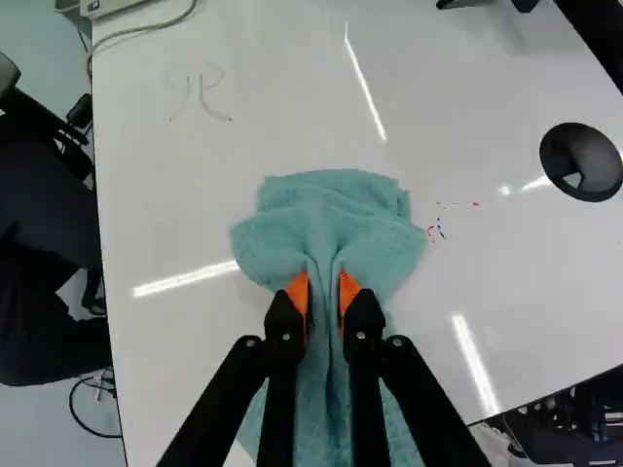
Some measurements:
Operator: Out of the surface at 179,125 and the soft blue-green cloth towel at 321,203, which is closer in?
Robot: The soft blue-green cloth towel at 321,203
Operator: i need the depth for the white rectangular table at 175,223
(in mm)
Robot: Roughly 240 millimeters
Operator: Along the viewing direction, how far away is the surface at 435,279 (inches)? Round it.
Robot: Roughly 8 inches
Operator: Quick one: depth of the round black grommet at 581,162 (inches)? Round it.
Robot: Roughly 9 inches
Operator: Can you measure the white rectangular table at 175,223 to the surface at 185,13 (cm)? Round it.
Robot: Roughly 29 centimeters
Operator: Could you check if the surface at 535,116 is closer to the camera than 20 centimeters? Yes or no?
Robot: No
